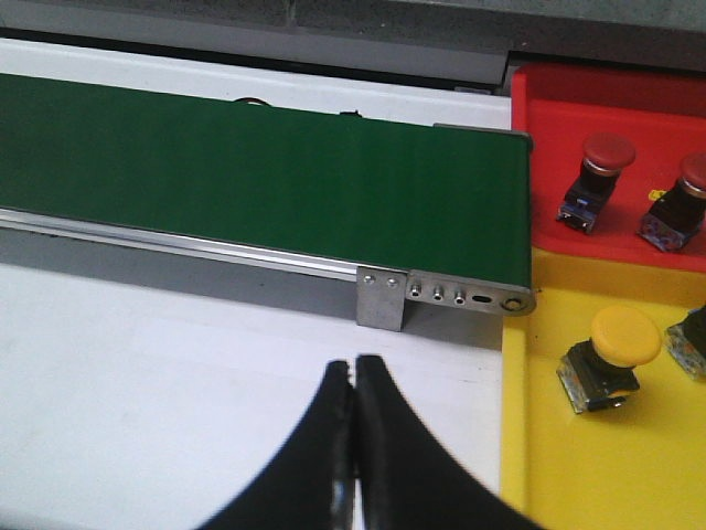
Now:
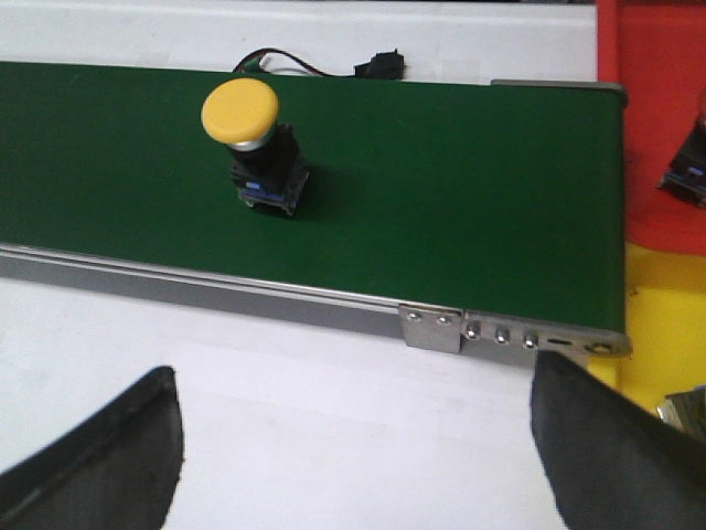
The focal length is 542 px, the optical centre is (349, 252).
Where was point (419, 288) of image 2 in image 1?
[374, 254]
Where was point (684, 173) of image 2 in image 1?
[574, 204]
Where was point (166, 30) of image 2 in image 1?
[160, 81]
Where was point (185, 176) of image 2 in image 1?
[181, 167]
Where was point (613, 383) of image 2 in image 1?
[524, 343]
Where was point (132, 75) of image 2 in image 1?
[139, 95]
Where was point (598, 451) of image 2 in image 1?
on the gripper
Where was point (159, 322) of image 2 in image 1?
[132, 300]
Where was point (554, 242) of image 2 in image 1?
[478, 228]
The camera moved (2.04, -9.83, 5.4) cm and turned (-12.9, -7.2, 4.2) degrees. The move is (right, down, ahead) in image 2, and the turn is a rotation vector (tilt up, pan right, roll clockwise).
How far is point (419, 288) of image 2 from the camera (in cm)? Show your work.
In image 1: (374, 254)
Lens distortion: small
Without the rotation = (374, 254) rotated by (12.9, 7.2, -4.2) degrees = (440, 125)
Shift in y = 125 - 288 = -163 px
Pixels from centre = 125 - 252 = -127 px
Depth = (focal length * move down - pixels from centre * move ahead) / shift = (542 * (-9.83) - (-127) * 5.4) / (-163) = (-5327.86 - (-685.8)) / (-163) = -4642.06 / (-163) = 28.5 cm
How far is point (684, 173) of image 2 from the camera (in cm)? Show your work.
In image 1: (574, 204)
Lens distortion: small
Without the rotation = (574, 204) rotated by (12.9, 7.2, -4.2) degrees = (664, 47)
Shift in y = 47 - 173 = -126 px
Pixels from centre = 47 - 252 = -205 px
Depth = (focal length * move down - pixels from centre * move ahead) / shift = (542 * (-9.83) - (-205) * 5.4) / (-126) = (-5327.86 - (-1107)) / (-126) = -4220.86 / (-126) = 33.5 cm
